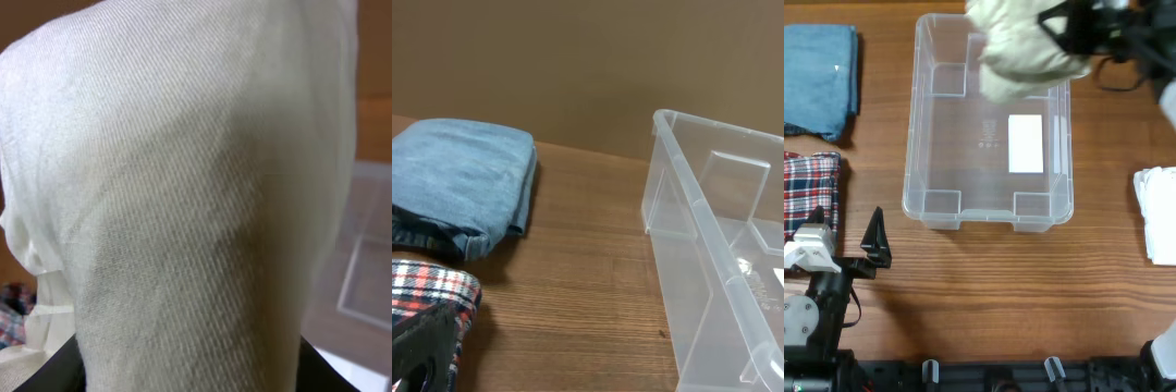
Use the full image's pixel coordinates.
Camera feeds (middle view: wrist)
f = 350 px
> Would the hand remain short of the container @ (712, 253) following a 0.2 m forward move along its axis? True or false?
false
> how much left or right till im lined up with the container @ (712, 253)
right 53 mm
